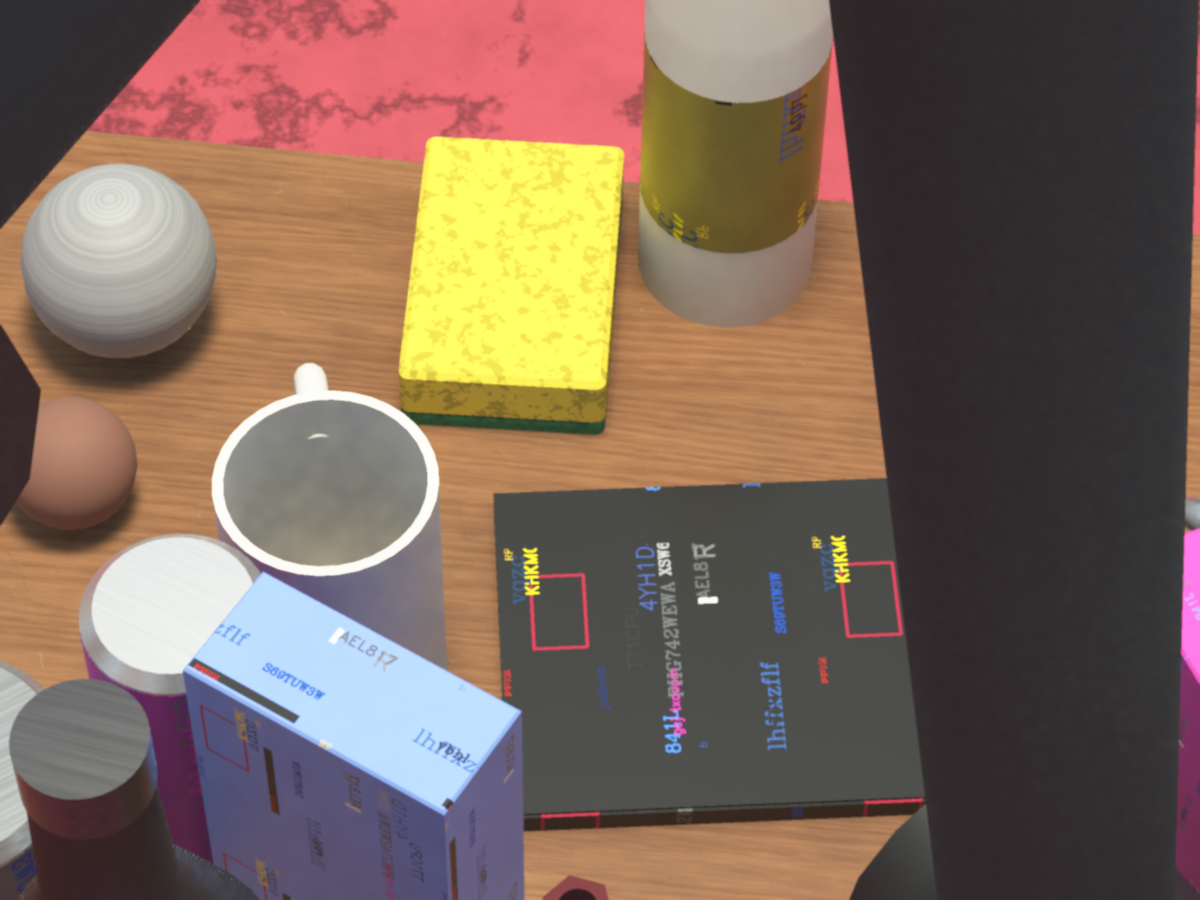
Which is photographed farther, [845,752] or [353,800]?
[845,752]

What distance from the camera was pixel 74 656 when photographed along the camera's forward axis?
1120 millimetres

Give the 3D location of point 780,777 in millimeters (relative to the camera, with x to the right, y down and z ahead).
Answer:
(56, 101, 1086)

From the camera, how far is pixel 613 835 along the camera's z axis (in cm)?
108.4

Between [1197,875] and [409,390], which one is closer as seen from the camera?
[1197,875]

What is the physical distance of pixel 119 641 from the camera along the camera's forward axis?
96.5 centimetres

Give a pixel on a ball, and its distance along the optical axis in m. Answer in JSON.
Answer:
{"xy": [118, 261], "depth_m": 1.141}

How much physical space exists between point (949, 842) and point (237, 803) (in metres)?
0.239

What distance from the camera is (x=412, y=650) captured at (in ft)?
3.474

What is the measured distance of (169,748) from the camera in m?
0.983

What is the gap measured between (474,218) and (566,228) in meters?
0.031

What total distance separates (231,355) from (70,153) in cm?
10.9

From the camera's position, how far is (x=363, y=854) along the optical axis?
3.084 feet

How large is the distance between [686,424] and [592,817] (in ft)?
0.517

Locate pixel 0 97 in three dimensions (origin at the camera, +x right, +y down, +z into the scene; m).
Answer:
(-0.071, -0.042, 0.417)

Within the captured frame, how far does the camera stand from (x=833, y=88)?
6.810 ft

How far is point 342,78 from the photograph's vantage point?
2077mm

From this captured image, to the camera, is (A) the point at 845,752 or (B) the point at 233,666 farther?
(A) the point at 845,752
